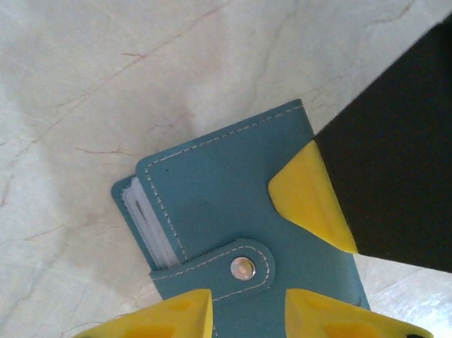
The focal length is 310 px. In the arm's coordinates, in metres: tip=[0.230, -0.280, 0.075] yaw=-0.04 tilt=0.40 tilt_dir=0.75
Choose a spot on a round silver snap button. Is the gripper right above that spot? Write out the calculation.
Round silver snap button: pixel (243, 267)
Where the gripper would land: (228, 269)
Gap right in the image ~ 0.005 m
Gap up in the image ~ 0.000 m
Image right, in the arm's axes = (cos(yaw), sin(yaw)) = (cos(-0.04), sin(-0.04)) = (0.999, -0.040)
Image up, in the arm's axes = (-sin(yaw), cos(yaw)) = (0.040, 0.999)
Move = gap right * image right + gap up * image up = 0.005 * (0.999, -0.040) + 0.000 * (0.040, 0.999) = (0.005, 0.000) m
Target = tip + move = (0.230, -0.280) + (0.005, 0.000) = (0.235, -0.280) m
Length of the move = sqrt(0.005**2 + 0.000**2) = 0.005 m
Lined up (within 0.02 m)? 0.005 < 0.02, so yes
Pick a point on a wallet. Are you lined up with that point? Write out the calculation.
Wallet: pixel (196, 205)
Where the gripper would land: (228, 269)
Gap right in the image ~ -0.011 m
Gap up in the image ~ 0.025 m
Image right, in the arm's axes = (cos(yaw), sin(yaw)) = (cos(-0.04), sin(-0.04)) = (0.999, -0.040)
Image up, in the arm's axes = (-sin(yaw), cos(yaw)) = (0.040, 0.999)
Move = gap right * image right + gap up * image up = -0.011 * (0.999, -0.040) + 0.025 * (0.040, 0.999) = (-0.010, 0.025) m
Target = tip + move = (0.230, -0.280) + (-0.010, 0.025) = (0.220, -0.255) m
Length of the move = sqrt((-0.010)**2 + 0.025**2) = 0.027 m
Lined up (within 0.02 m)? 0.027 >= 0.02, so no
